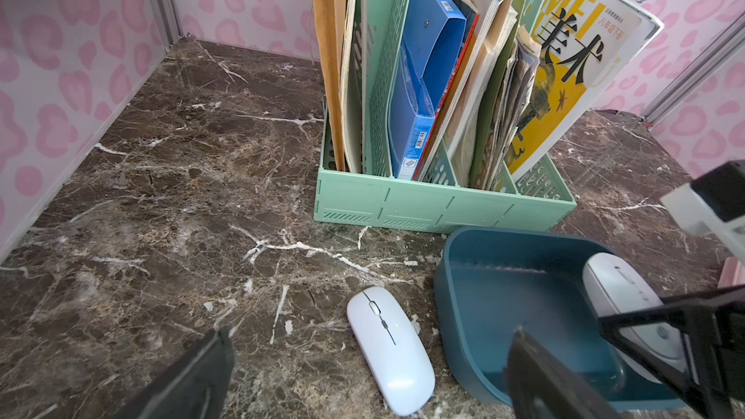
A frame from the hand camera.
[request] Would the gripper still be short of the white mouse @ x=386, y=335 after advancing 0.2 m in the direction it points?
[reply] no
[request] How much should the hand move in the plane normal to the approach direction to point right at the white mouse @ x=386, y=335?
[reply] right by 0.019 m, down by 0.166 m
